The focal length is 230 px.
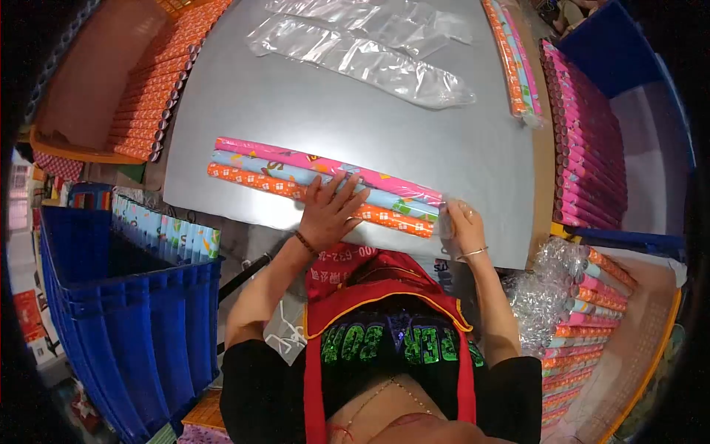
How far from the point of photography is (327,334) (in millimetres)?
252

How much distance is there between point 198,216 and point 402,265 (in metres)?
1.077

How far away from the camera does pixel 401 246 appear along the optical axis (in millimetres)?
439

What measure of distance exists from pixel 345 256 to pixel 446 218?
0.236m

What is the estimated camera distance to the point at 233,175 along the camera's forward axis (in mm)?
402

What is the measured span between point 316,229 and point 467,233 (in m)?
0.250

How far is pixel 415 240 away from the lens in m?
0.441

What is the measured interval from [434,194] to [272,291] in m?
0.324

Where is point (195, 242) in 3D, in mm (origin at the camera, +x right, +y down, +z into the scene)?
(-431, 47, 504)

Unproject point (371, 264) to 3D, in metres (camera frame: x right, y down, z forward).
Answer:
(0.038, 0.090, 0.523)

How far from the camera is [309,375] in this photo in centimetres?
21.0

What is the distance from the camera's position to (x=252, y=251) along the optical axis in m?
1.017

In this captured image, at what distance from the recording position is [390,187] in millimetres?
385

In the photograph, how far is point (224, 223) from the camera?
3.327 feet

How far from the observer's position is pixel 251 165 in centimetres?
40.1

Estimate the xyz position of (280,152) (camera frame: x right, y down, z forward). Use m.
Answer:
(-0.138, -0.134, 0.391)
